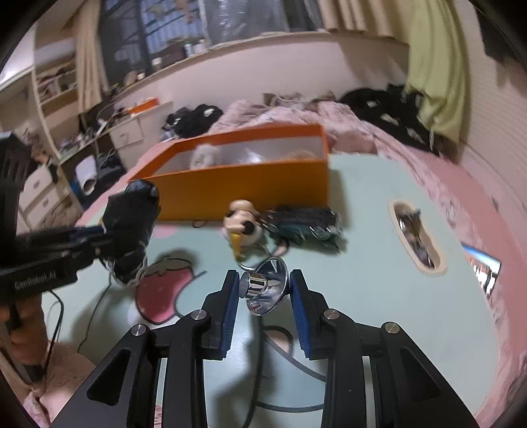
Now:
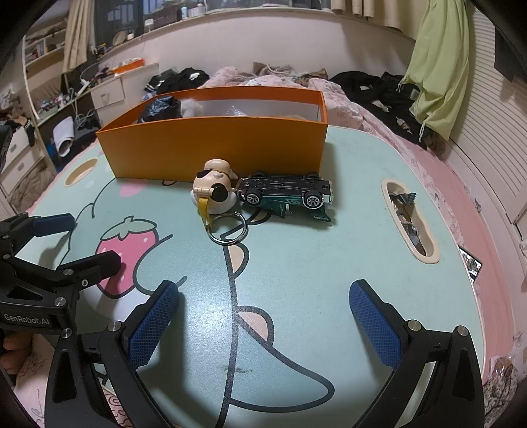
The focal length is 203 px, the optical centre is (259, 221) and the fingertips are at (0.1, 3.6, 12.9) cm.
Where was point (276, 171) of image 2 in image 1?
[292, 204]
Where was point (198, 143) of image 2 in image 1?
[220, 187]
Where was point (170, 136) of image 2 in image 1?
[195, 183]
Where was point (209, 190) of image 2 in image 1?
[241, 227]
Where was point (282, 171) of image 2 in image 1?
[296, 203]
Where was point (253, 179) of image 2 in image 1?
[273, 212]
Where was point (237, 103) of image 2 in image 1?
[251, 145]
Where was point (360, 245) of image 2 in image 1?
[368, 266]
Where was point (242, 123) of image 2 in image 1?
[256, 170]
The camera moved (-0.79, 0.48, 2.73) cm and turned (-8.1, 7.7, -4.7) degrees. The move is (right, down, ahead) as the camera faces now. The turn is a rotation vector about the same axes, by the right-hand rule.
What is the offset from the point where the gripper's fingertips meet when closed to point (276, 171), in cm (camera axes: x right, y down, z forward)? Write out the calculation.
Same point in image 1: (292, 204)
Lens distortion: too large to triangulate
Depth ~ 17.1 cm
Right of the camera = (x - centre x) * depth / focal length = (276 - 259) * 17.1 / 203 = 1.4 cm
Down from the camera = (y - centre y) * depth / focal length = (171 - 221) * 17.1 / 203 = -4.2 cm
Offset = (right, down, depth) - fingertips = (1.4, -4.2, 17.1) - (0.1, 3.6, 12.9) = (1.3, -7.8, 4.2) cm
If I closed now, would that point be between the fingertips? no
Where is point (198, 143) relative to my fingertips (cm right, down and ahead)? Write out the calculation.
Same point in image 1: (220, 187)
Lens distortion: too large to triangulate
Depth ~ 15.9 cm
Right of the camera ~ -5.2 cm
Down from the camera ~ -6.7 cm
Offset = (right, down, depth) - fingertips = (-5.2, -6.7, 15.9) - (0.1, 3.6, 12.9) = (-5.3, -10.3, 3.0) cm
If I closed now, would that point be between the fingertips? no
